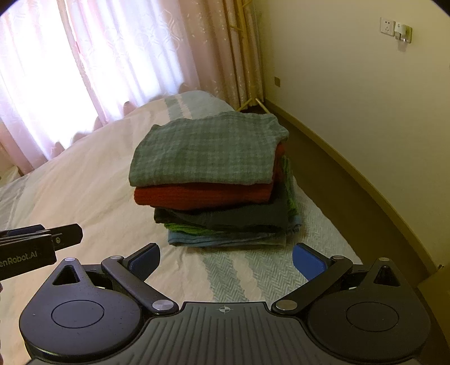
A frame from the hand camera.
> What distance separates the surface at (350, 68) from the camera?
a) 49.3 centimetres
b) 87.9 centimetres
b
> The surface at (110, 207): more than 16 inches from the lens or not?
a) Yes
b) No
a
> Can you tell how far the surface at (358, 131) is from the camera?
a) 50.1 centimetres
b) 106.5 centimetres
b
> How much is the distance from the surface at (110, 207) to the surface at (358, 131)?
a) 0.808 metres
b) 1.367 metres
b
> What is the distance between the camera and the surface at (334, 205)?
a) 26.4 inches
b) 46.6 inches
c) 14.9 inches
b
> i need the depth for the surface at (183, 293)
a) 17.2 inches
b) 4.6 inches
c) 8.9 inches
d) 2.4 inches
a
